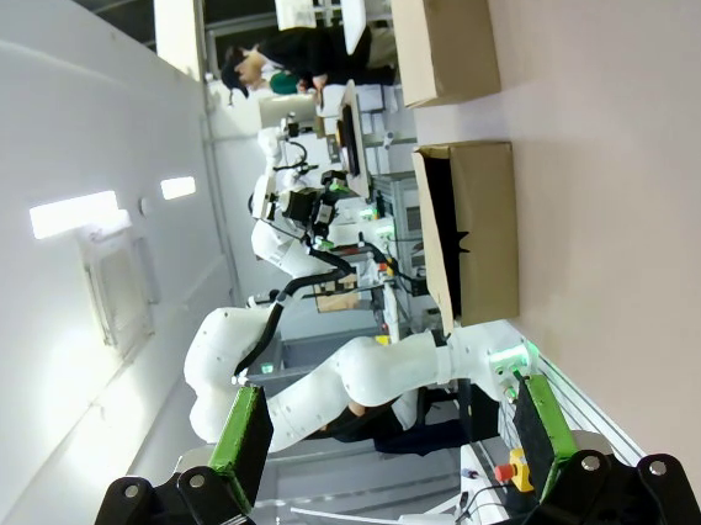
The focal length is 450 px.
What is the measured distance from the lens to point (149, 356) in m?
3.059

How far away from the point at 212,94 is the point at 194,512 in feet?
20.222

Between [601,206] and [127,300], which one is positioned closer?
[601,206]

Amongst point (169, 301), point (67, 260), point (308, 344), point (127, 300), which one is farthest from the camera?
point (308, 344)

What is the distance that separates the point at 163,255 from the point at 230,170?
2.331 m

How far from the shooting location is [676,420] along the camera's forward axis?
270 mm

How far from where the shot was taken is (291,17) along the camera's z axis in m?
4.422

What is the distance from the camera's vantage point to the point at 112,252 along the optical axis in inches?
108.41

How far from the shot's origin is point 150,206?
138.91 inches

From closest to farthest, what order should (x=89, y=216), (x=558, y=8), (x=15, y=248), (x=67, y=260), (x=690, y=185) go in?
(x=690, y=185)
(x=558, y=8)
(x=15, y=248)
(x=67, y=260)
(x=89, y=216)

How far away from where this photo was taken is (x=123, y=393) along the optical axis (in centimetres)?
256.5

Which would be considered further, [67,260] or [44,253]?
[67,260]

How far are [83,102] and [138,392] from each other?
1989 millimetres

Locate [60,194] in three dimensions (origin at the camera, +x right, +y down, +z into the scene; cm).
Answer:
(-166.5, -40.5, 218.7)

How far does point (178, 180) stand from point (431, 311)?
2.919 m

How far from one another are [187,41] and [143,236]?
312.8 cm

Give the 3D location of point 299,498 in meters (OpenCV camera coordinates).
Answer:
(-0.493, 2.230, 3.830)

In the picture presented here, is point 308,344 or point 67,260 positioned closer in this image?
point 67,260

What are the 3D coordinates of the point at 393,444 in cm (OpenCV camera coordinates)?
(29.7, 126.7, 294.6)

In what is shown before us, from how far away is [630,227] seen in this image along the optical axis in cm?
32.2

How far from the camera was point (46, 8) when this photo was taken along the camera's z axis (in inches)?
75.38

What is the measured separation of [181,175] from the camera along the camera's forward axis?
441.0 cm

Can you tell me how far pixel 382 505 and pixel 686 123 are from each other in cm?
410.5
